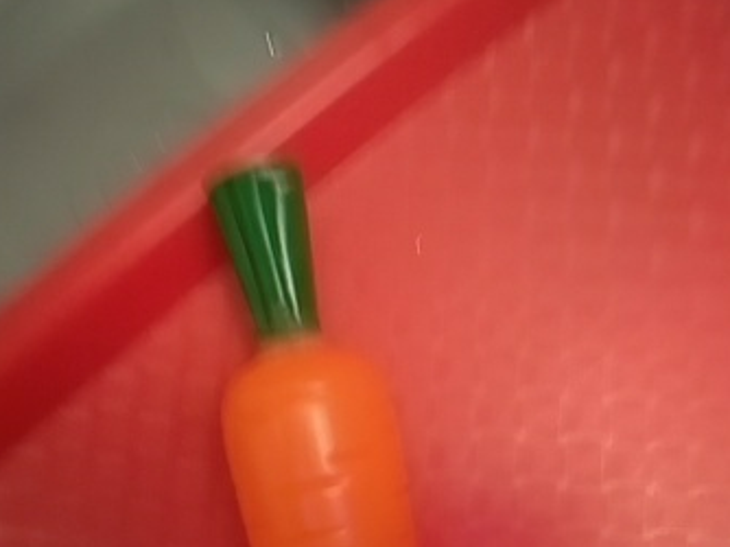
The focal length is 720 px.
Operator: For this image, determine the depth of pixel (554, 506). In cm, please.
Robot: 13cm
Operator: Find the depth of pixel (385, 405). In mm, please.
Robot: 120mm
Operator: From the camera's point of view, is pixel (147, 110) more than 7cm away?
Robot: yes
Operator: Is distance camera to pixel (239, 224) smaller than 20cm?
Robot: yes
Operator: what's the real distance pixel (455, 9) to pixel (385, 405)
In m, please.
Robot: 0.08m
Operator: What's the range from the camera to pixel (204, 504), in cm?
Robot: 13cm
